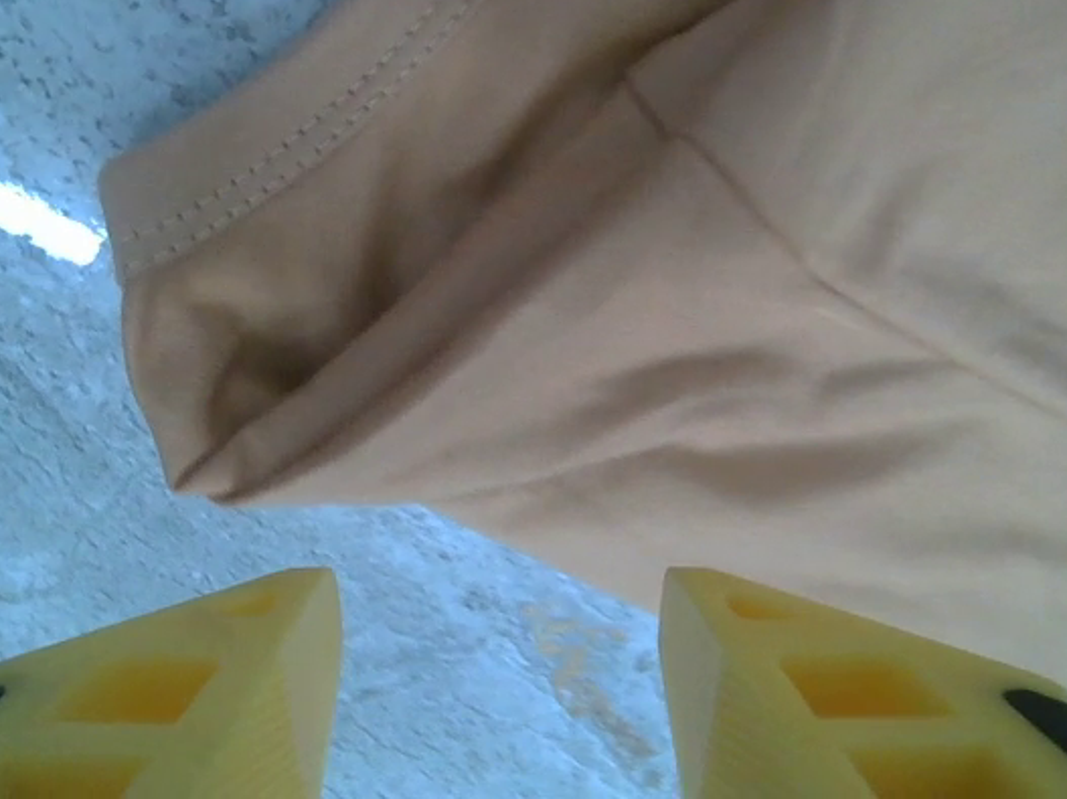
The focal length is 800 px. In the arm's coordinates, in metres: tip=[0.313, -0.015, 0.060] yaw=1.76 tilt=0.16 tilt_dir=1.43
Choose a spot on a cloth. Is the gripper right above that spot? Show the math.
Cloth: pixel (673, 223)
Where the gripper would land: (464, 436)
Gap right in the picture ~ 0.032 m
Gap up in the picture ~ 0.032 m
Picture right, in the arm's axes = (cos(yaw), sin(yaw)) = (cos(1.76), sin(1.76)) = (-0.188, 0.982)
Picture up, in the arm's axes = (-sin(yaw), cos(yaw)) = (-0.982, -0.188)
Move = gap right * picture right + gap up * picture up = 0.032 * (-0.188, 0.982) + 0.032 * (-0.982, -0.188) = (-0.037, 0.025) m
Goal = tip + move = (0.313, -0.015) + (-0.037, 0.025) = (0.276, 0.010) m
Distance to move = sqrt((-0.037)**2 + 0.025**2) = 0.045 m
Lined up (within 0.02 m)? 0.045 >= 0.02, so no
